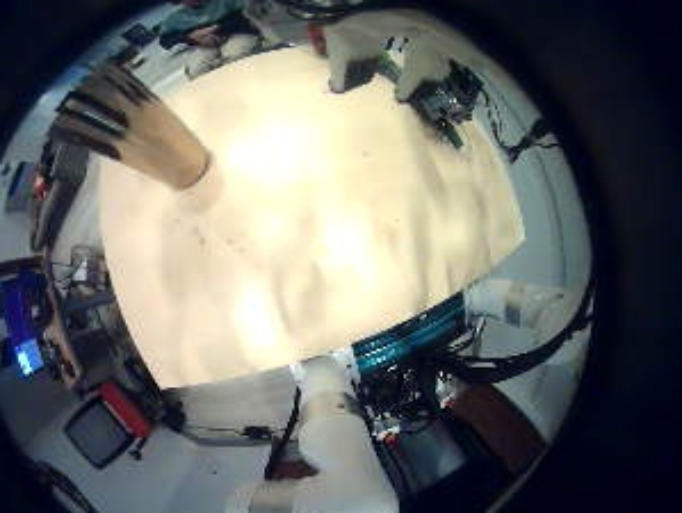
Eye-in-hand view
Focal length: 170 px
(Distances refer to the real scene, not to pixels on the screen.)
Point <210, 160> from point <318, 153>, distance?
0.199 metres
How far does the camera sit from point <210, 160>?
0.239 metres
How far is point <206, 308> located from point <190, 320>?
0.049 metres
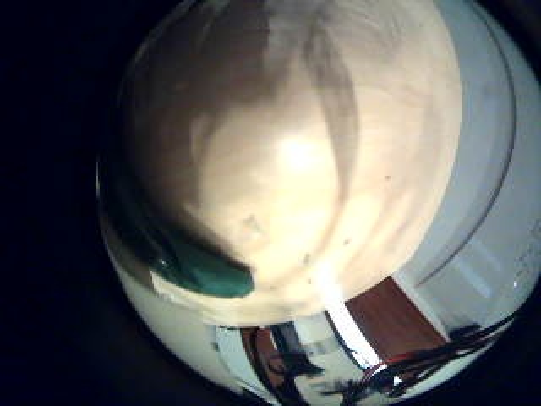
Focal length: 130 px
Point <430, 137> from point <377, 269>, distance?
0.195 metres
How far does the camera sit from point <344, 190>?
0.068 metres
How far is point <344, 190> located from point <259, 249>?
0.060 metres
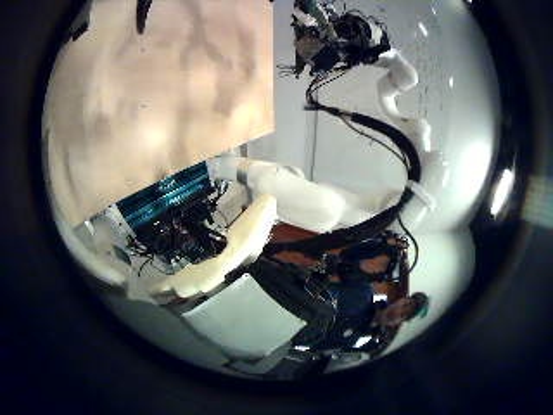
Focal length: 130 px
Point <180, 128> from point <209, 54>, distance?
0.240 metres
How far does the camera sit from point <301, 199>?
0.243 metres
How far is point <187, 78> located from point <203, 102>?
0.084 metres
